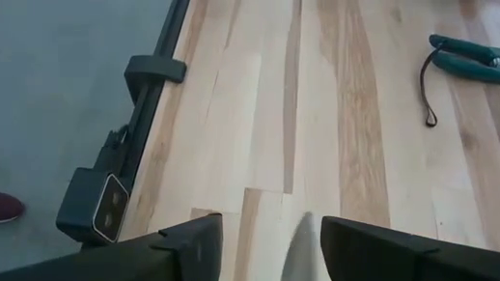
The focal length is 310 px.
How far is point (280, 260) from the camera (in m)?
0.257
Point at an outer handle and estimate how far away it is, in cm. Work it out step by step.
Pixel: (485, 53)
Edges: (429, 43), (497, 57)
Size in the image = √((497 - 429)² + (57 - 43)²) = 69 px
Physical size ≈ 7.9 cm
Depth = focal length · physical size / size in the image = 310 · 7.9 / 69 = 35.5 cm
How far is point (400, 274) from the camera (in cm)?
6.7
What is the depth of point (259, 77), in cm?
34.3
